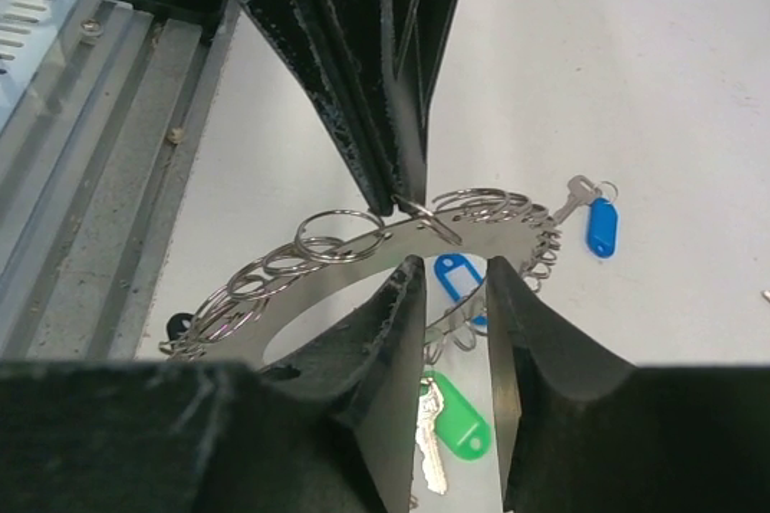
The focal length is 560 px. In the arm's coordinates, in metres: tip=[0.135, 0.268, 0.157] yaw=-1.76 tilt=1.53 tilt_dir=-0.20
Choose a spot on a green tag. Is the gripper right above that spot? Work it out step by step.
Green tag: at (461, 428)
Where the gripper would land: (355, 419)
Offset right in the image ≈ 0.052 m
Offset up in the image ≈ 0.000 m
Image right, in the arm's axes = (cos(yaw), sin(yaw)) = (cos(-1.76), sin(-1.76)) = (-0.188, -0.982)
Image up, in the arm's axes = (-sin(yaw), cos(yaw)) = (0.982, -0.188)
Move = offset right × image right + offset up × image up = 0.052 × (-0.188, -0.982) + 0.000 × (0.982, -0.188) = (-0.010, -0.051) m
Goal = tip + move = (0.135, 0.268) + (-0.010, -0.051) = (0.125, 0.217) m
Distance to move = √((-0.010)² + (-0.051)²) = 0.052 m
Lined up (within 0.02 m)? 0.052 ≥ 0.02, so no
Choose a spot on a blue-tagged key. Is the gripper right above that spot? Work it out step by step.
Blue-tagged key: at (605, 219)
Where the gripper would land: (355, 419)
Offset right in the image ≈ 0.153 m
Offset up in the image ≈ 0.145 m
Image right, in the arm's axes = (cos(yaw), sin(yaw)) = (cos(-1.76), sin(-1.76)) = (-0.188, -0.982)
Image up, in the arm's axes = (-sin(yaw), cos(yaw)) = (0.982, -0.188)
Move = offset right × image right + offset up × image up = 0.153 × (-0.188, -0.982) + 0.145 × (0.982, -0.188) = (0.114, -0.178) m
Goal = tip + move = (0.135, 0.268) + (0.114, -0.178) = (0.249, 0.090) m
Distance to move = √(0.114² + (-0.178)²) = 0.211 m
Lined up (within 0.02 m)? 0.211 ≥ 0.02, so no
